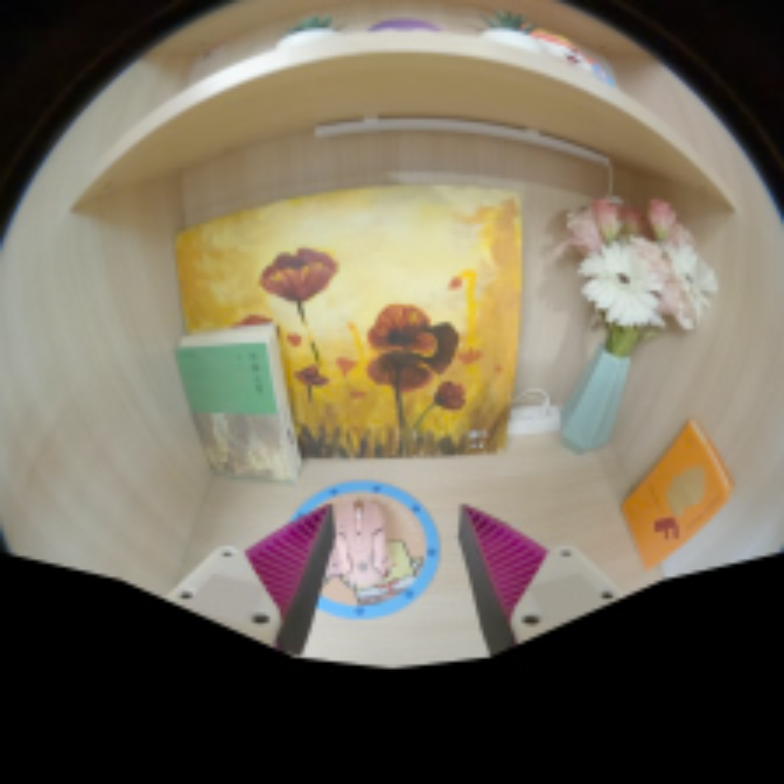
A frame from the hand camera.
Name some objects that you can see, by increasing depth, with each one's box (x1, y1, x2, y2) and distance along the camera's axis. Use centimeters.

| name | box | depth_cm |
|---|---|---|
| purple object | [466, 508, 550, 616] | 9.9 |
| yellow flower painting | [175, 186, 522, 458] | 38.5 |
| green and white book | [175, 322, 301, 480] | 38.8 |
| light blue vase | [560, 346, 630, 455] | 40.7 |
| white power strip | [508, 406, 560, 434] | 51.0 |

